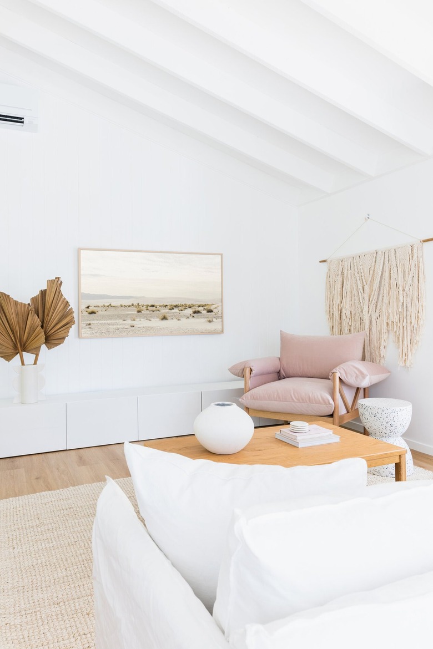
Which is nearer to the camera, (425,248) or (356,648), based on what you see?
(356,648)

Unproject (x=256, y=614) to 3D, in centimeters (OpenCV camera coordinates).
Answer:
(5, 36, 58)

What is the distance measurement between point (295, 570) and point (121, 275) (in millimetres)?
3951

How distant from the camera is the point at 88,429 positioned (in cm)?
375

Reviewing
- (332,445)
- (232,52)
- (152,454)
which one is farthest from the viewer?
(232,52)

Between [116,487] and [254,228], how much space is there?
4.13 meters

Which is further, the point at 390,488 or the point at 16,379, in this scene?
the point at 16,379

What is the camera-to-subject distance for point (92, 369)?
4.20 metres

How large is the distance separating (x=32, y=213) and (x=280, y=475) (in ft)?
12.4

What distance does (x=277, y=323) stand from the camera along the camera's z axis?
16.5 ft

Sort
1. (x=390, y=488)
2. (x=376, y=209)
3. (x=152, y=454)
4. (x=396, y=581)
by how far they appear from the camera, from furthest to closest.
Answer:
(x=376, y=209), (x=152, y=454), (x=390, y=488), (x=396, y=581)

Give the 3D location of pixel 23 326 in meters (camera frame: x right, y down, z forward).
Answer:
(-1.47, 0.01, 3.55)

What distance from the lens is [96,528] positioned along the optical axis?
102 cm

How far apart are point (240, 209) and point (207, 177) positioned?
1.53 ft

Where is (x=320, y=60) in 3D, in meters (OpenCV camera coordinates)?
(0.68, -1.73, 3.06)

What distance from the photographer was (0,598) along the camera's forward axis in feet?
5.81

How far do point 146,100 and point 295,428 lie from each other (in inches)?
119

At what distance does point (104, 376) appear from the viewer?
4.25 metres

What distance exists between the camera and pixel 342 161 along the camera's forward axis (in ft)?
13.0

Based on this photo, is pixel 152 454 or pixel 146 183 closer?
pixel 152 454

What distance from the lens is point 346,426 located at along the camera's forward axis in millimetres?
4344

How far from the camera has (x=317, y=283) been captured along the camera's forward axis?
4812 mm

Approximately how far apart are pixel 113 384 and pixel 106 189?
70.4 inches
